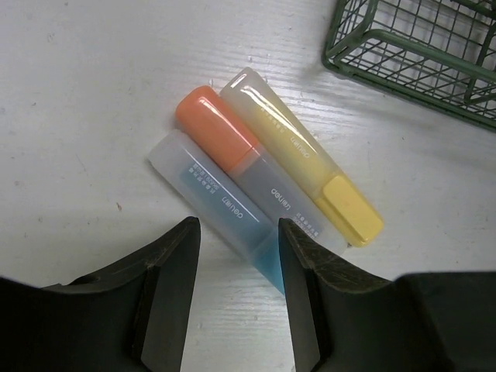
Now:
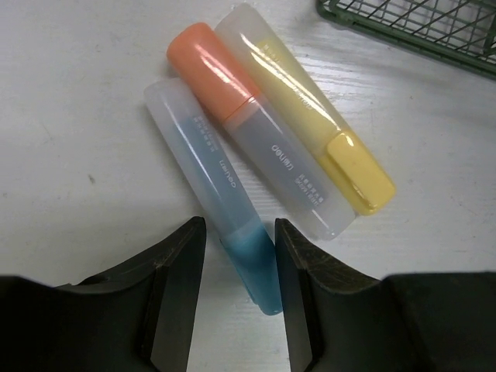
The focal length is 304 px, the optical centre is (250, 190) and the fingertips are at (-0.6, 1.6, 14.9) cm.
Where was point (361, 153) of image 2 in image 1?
[353, 195]
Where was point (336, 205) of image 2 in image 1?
[330, 238]
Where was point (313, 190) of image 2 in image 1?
[309, 226]
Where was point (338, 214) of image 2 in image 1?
[332, 246]
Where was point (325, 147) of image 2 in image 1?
[321, 190]
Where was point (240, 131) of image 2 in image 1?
[243, 177]
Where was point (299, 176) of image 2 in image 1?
[296, 214]
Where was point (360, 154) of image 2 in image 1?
[353, 196]
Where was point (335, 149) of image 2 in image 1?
[329, 192]
